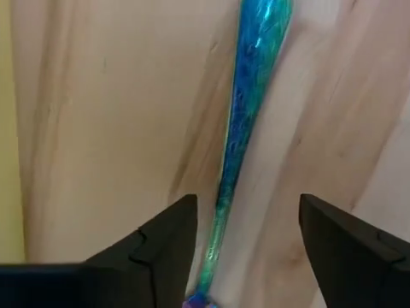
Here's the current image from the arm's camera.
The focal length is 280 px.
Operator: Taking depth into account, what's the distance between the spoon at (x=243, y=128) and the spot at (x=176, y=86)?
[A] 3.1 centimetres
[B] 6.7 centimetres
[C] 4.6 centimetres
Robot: [A]
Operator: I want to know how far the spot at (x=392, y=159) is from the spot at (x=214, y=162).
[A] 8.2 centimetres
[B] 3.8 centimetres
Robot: [A]
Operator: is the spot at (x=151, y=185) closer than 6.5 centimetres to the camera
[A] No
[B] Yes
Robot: [A]
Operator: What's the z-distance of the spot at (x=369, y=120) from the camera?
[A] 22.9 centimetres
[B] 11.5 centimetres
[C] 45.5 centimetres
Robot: [B]
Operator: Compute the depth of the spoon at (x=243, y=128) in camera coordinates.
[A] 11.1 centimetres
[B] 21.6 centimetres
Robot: [A]
